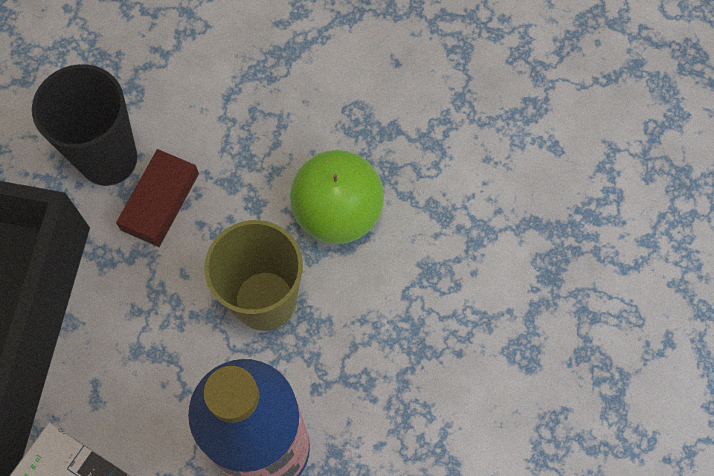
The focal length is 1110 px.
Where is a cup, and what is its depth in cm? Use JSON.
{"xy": [85, 117], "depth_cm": 86.9}
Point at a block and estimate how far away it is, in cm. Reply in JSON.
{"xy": [158, 198], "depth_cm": 86.1}
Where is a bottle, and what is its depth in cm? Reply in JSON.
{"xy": [249, 421], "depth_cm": 64.1}
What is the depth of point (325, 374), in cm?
83.2
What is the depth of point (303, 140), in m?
0.896
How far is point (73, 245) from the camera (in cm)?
84.1
